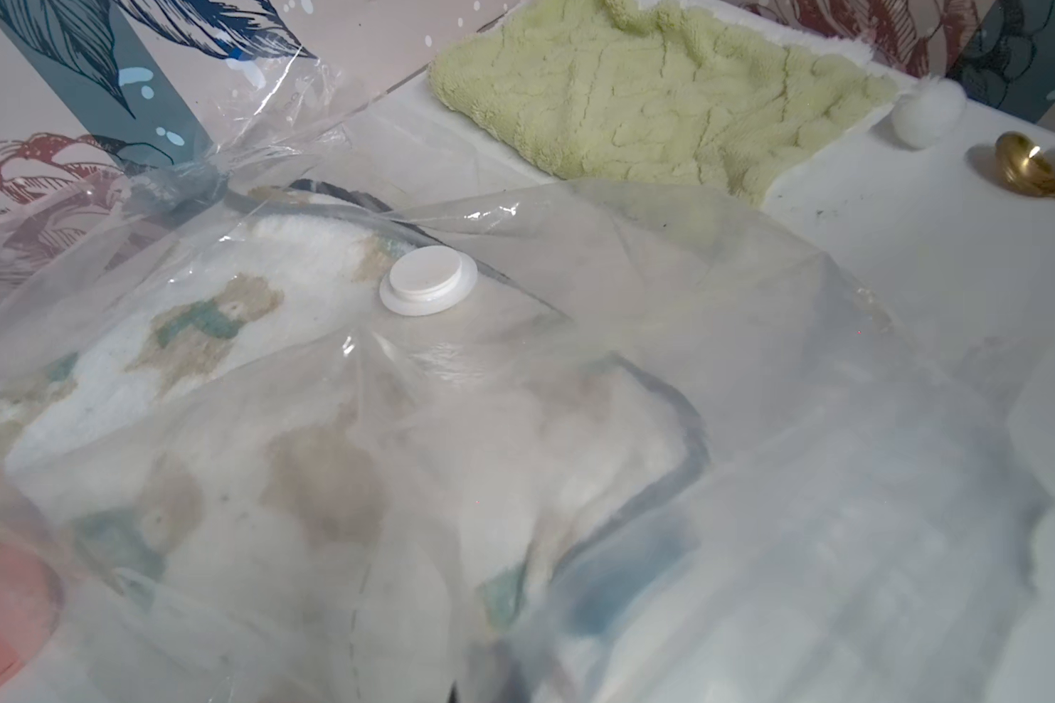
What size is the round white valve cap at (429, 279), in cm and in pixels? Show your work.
True size: about 5.0 cm
Opposite edges: (380, 296), (475, 265)
Apparent size = sqrt((475 - 380)^2 + (296 - 265)^2) = 100 px
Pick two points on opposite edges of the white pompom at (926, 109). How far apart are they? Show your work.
True size: about 4.5 cm
Opposite edges: (909, 92), (949, 131)
Apparent size = sqrt((949 - 909)^2 + (131 - 92)^2) = 56 px
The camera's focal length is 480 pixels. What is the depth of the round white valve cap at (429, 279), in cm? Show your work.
Distance from the camera = focal length * true size / apparent size = 480 * 5.0 / 100 = 24.0 cm
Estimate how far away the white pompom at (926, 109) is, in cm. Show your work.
Distance from the camera = focal length * true size / apparent size = 480 * 4.5 / 56 = 38.6 cm
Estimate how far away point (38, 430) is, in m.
0.233
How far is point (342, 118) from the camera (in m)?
0.538
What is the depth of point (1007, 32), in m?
0.428
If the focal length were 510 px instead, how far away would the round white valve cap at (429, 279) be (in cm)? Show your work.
Distance from the camera = focal length * true size / apparent size = 510 * 5.0 / 100 = 25.5 cm
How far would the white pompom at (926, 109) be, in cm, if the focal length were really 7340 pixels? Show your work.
Distance from the camera = focal length * true size / apparent size = 7340 * 4.5 / 56 = 589.8 cm
